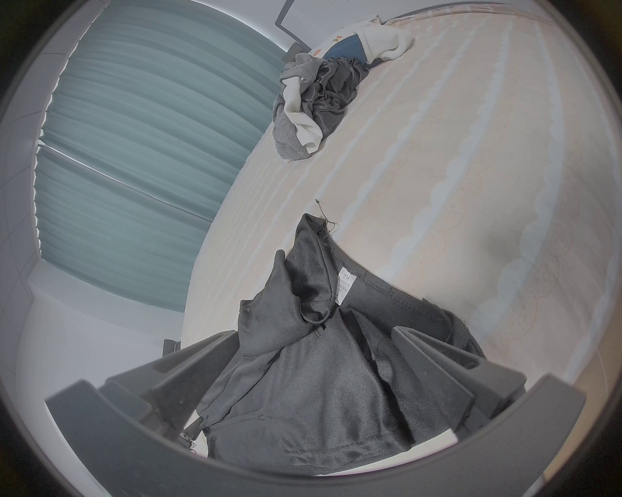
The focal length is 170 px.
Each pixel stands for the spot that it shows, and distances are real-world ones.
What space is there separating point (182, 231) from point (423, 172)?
1.974 metres

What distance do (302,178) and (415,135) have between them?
19.8 cm

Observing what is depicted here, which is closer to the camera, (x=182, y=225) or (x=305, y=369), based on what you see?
(x=305, y=369)

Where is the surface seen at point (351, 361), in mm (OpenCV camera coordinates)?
(29, 82, 107)

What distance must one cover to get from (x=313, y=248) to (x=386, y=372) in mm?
131

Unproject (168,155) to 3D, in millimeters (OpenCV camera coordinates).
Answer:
(-1211, -799, 1044)

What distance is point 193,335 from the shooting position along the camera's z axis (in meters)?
0.594

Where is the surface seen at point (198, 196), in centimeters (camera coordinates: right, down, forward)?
(-106.3, -50.0, 136.6)

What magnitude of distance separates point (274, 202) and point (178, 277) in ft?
7.052

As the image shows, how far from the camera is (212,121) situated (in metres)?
1.050

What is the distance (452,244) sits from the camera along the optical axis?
0.312ft

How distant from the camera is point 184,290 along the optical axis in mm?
1884

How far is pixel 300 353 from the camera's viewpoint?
0.495 feet

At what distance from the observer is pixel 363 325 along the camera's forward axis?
0.384 feet

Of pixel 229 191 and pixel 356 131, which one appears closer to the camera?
pixel 356 131

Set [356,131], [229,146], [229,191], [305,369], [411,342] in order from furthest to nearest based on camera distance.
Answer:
[229,146], [229,191], [356,131], [305,369], [411,342]

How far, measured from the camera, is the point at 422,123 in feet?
0.452

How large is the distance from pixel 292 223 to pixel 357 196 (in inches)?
4.54

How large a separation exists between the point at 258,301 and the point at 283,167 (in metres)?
0.318

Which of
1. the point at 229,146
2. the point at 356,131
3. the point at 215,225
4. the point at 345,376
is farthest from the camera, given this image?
the point at 229,146

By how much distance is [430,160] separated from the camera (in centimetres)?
12.3

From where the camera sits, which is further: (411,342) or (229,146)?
(229,146)

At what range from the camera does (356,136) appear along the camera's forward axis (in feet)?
0.711
